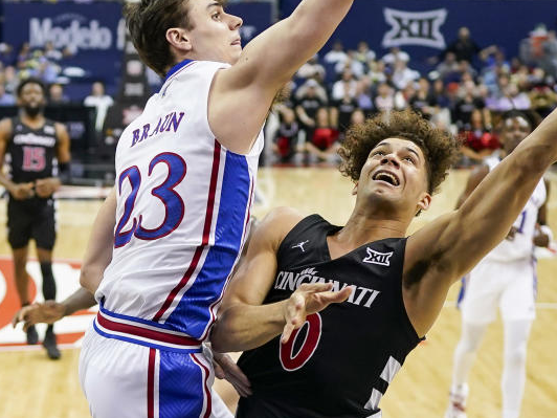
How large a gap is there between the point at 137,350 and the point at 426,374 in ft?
16.2

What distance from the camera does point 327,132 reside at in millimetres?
18341

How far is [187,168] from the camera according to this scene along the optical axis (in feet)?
8.68

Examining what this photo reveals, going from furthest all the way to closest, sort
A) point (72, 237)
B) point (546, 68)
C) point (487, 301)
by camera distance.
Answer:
point (546, 68)
point (72, 237)
point (487, 301)

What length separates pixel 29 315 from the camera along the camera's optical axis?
329cm

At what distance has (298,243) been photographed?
287 cm

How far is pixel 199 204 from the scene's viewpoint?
104 inches

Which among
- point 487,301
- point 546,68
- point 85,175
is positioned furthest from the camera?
point 546,68

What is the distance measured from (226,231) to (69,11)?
746 inches

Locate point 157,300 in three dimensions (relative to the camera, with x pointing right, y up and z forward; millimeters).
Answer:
(-285, -215, 2666)

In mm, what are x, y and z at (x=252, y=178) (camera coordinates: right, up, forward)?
(-63, 75, 2722)

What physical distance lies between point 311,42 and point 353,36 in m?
19.0

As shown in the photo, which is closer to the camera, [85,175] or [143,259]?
[143,259]

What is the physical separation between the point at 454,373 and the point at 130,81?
1137cm

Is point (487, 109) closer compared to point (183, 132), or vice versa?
point (183, 132)

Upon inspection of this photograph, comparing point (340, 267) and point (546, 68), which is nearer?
point (340, 267)

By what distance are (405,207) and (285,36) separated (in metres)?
0.64

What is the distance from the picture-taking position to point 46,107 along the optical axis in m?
18.3

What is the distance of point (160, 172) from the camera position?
2.67 metres

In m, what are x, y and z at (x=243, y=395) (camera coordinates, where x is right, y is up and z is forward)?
(-0.09, -0.47, 2.81)

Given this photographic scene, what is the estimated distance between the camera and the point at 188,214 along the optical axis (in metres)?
2.65

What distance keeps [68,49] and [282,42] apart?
18685mm

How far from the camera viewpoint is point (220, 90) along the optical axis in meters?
2.65
